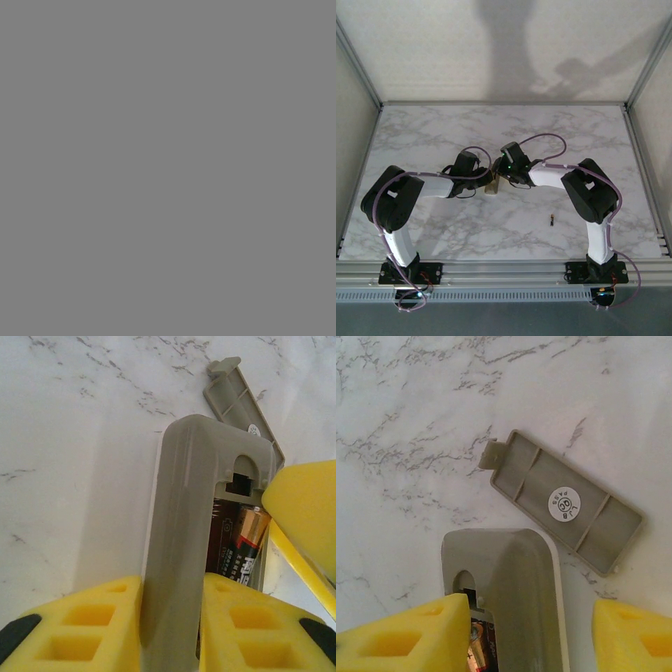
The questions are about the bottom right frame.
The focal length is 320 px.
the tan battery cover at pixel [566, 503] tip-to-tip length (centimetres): 5.8
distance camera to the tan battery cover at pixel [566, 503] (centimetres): 10.2
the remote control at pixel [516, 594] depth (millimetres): 92
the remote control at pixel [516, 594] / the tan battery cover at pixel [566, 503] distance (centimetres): 3.3
